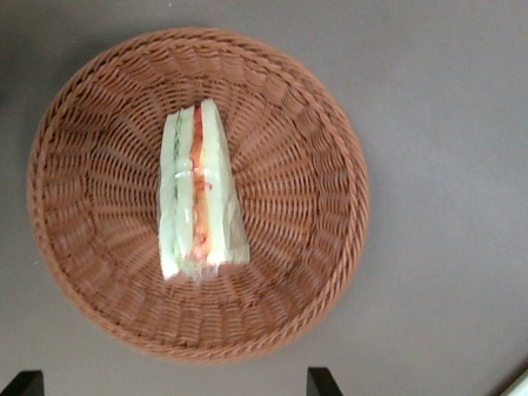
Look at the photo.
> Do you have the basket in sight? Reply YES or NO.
YES
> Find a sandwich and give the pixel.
(200,193)
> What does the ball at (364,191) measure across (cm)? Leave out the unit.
Not visible
